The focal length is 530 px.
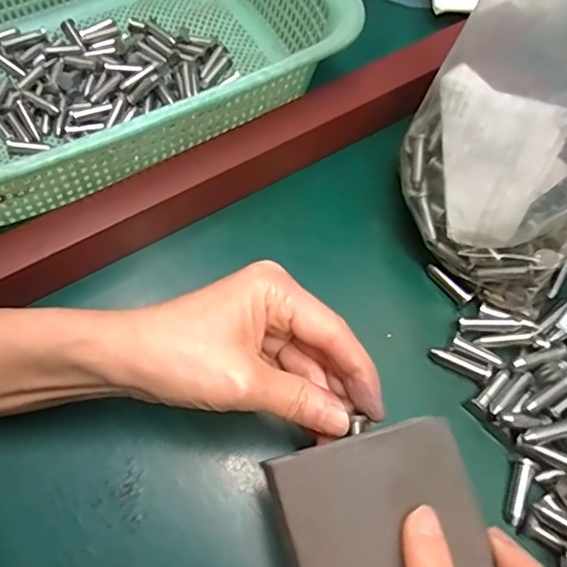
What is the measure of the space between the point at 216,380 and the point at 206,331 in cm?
2.0

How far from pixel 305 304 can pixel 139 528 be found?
0.449 ft

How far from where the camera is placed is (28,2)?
370mm

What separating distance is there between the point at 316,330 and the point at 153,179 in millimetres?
139

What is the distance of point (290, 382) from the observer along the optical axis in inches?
8.84

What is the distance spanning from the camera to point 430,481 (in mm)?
202

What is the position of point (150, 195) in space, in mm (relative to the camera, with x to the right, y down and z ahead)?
(-76, -50, 291)

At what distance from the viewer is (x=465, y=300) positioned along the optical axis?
1.014 ft

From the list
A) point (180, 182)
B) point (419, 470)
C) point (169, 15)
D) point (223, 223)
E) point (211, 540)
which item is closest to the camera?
point (419, 470)

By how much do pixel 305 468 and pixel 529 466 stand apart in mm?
135

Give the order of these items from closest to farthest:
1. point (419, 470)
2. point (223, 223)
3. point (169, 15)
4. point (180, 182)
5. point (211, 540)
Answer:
point (419, 470)
point (211, 540)
point (180, 182)
point (223, 223)
point (169, 15)

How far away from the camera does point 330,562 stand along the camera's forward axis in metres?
0.191

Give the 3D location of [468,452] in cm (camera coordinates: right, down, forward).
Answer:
(9.5, 8.7, 29.8)

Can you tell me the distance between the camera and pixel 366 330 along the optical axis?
12.23 inches

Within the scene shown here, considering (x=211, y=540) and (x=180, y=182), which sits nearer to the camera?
(x=211, y=540)

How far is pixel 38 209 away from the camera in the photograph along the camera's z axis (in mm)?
294

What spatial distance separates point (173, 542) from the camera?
0.254 meters

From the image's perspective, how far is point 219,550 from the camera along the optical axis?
0.835ft

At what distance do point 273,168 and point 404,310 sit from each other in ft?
0.380

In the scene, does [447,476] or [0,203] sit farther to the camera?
[0,203]

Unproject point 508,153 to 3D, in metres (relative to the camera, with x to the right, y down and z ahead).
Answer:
(0.106, -0.063, 0.266)

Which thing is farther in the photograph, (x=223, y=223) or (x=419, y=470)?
(x=223, y=223)

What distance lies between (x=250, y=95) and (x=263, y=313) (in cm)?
15.4
